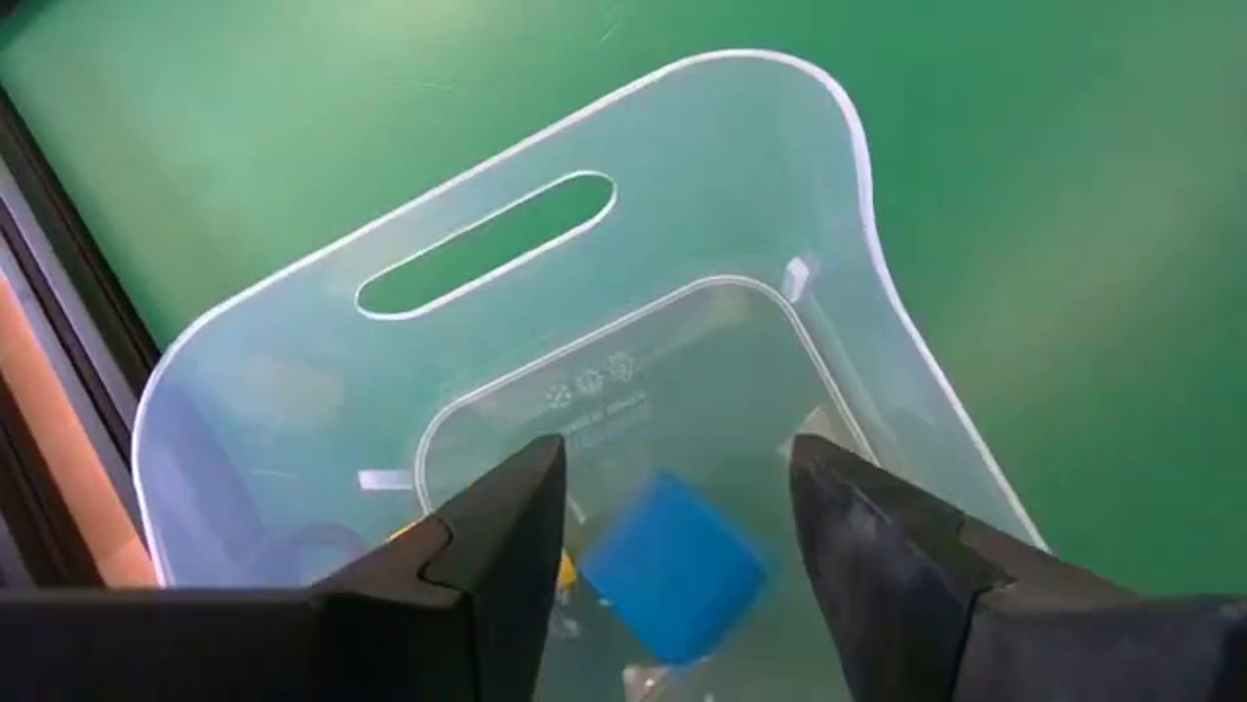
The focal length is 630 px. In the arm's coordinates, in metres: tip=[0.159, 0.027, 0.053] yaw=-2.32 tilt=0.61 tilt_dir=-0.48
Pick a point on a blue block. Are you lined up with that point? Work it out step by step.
Blue block: pixel (673, 556)
Going straight down, the gripper lands at: (710, 482)
Error right in the picture ~ -0.007 m
Error up in the picture ~ -0.017 m
Picture right, in the arm's axes = (cos(yaw), sin(yaw)) = (cos(-2.32), sin(-2.32)) = (-0.681, -0.732)
Picture up, in the arm's axes = (-sin(yaw), cos(yaw)) = (0.732, -0.681)
Move = error right * picture right + error up * picture up = -0.007 * (-0.681, -0.732) + (-0.017) * (0.732, -0.681) = (-0.008, 0.017) m
Target = tip + move = (0.159, 0.027) + (-0.008, 0.017) = (0.151, 0.044) m
Length of the move = sqrt((-0.008)**2 + 0.017**2) = 0.019 m
Lined up (within 0.02 m)? 0.019 < 0.02, so yes
